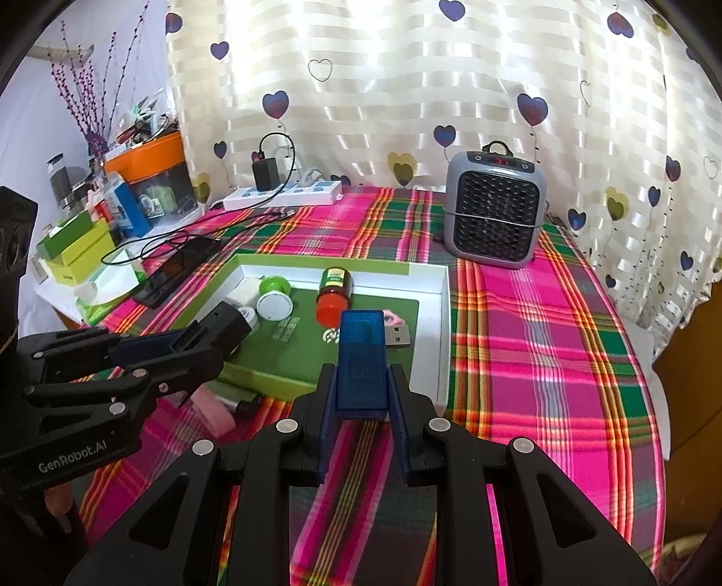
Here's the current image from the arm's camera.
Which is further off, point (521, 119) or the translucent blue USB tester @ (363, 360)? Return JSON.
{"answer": "point (521, 119)"}
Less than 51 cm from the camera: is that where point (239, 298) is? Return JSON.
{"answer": true}
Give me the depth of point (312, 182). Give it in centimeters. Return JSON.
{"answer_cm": 51.2}
